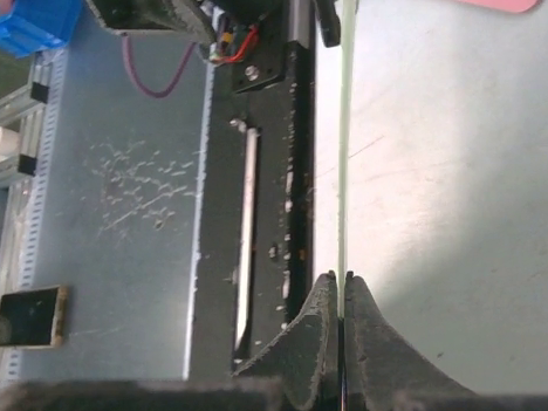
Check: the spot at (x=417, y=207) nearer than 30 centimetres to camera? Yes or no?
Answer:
No.
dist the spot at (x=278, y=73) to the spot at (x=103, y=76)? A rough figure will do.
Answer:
~35 centimetres.
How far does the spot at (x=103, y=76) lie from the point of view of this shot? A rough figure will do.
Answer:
~77 centimetres.
